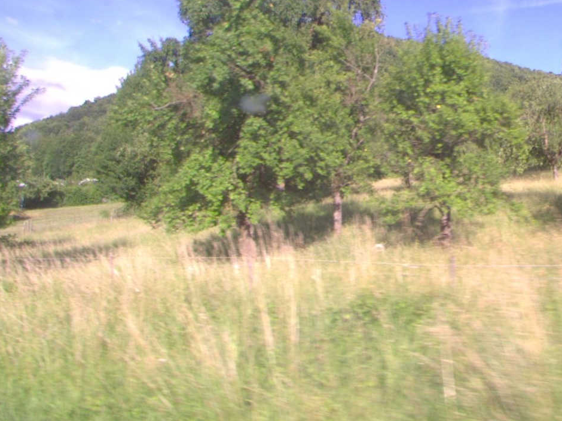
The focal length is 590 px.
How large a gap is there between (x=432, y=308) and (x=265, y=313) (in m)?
2.32

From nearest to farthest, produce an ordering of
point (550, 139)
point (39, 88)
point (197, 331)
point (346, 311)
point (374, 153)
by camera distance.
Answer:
point (346, 311) < point (197, 331) < point (39, 88) < point (374, 153) < point (550, 139)

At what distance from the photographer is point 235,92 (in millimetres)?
14949

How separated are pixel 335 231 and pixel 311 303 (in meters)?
11.9

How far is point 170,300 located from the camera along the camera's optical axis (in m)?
9.27

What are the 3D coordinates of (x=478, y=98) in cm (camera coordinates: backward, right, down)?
(-1552, 540, -300)

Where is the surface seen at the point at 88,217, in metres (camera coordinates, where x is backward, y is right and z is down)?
(-59.38, -17.47, 0.70)

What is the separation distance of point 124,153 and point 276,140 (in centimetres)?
4117

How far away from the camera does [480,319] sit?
5716 millimetres

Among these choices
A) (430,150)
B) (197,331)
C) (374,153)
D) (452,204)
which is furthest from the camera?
(374,153)

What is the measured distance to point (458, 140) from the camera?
1429cm

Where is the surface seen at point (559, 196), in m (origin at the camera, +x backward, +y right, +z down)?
(-21.66, 10.96, -0.54)

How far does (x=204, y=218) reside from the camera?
624 inches

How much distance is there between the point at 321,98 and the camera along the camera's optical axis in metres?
15.6

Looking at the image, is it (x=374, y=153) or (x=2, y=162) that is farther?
(x=374, y=153)

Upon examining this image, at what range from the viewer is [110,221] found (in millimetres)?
50719

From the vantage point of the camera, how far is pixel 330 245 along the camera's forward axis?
17.5 meters

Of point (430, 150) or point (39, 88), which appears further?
point (39, 88)

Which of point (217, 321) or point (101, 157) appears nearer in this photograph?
point (217, 321)

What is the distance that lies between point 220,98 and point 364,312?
10.1 m

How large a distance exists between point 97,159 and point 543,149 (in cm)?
3681

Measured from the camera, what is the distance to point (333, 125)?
1626cm

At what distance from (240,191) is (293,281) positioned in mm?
7456
